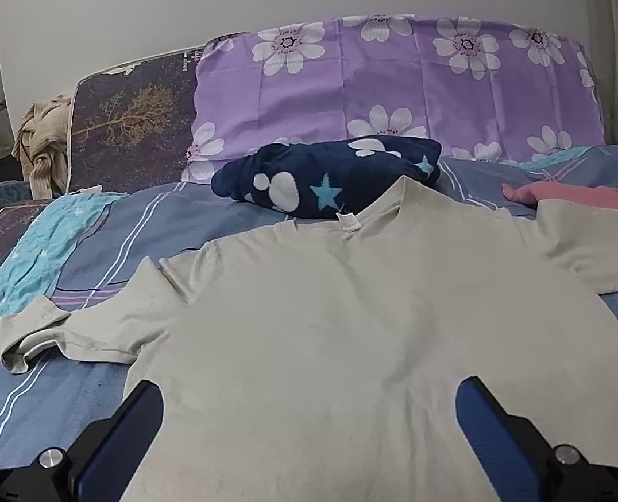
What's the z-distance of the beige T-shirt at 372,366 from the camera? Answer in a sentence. The camera sees the beige T-shirt at 372,366 at a depth of 25 cm.
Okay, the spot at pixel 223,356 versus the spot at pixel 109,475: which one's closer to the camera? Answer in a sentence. When the spot at pixel 223,356 and the spot at pixel 109,475 are compared by distance to the camera, the closer is the spot at pixel 109,475.
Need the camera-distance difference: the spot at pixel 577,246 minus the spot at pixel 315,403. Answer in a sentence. The distance from the camera to the spot at pixel 577,246 exceeds that to the spot at pixel 315,403 by 11 cm.
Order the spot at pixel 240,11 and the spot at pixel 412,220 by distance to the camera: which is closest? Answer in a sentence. Of the spot at pixel 240,11 and the spot at pixel 412,220, nearest the camera position is the spot at pixel 412,220.
